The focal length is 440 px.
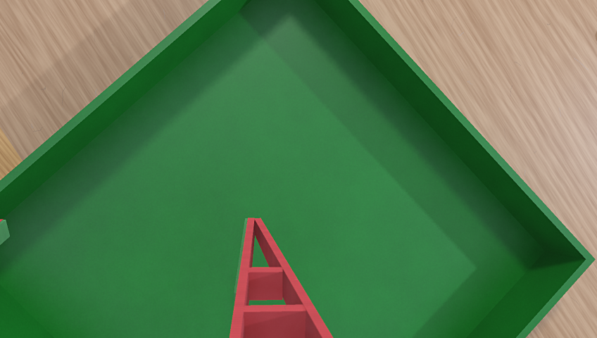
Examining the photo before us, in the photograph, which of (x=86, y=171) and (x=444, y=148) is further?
(x=444, y=148)

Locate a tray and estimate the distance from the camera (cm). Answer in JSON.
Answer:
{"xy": [293, 159], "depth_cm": 21.8}

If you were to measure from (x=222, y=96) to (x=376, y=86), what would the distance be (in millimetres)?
79

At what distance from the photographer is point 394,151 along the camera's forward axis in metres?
0.225

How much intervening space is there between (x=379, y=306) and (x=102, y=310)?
134 millimetres

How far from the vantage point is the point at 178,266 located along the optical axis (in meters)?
0.209

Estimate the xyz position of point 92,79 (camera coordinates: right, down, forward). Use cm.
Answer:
(-10.0, -4.3, 21.1)

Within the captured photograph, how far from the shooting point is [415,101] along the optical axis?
0.220m

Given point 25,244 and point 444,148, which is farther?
point 444,148

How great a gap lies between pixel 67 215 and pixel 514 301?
0.222 m

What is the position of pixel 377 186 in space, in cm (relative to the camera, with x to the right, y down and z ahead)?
(4.1, 0.9, 22.3)

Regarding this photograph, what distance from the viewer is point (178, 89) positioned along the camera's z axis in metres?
0.213

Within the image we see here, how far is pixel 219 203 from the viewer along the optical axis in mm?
213

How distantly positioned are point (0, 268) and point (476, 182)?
23.6cm

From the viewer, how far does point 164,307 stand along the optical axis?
0.681 ft

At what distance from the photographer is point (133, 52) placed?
21.4 centimetres

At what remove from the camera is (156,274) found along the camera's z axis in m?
0.208
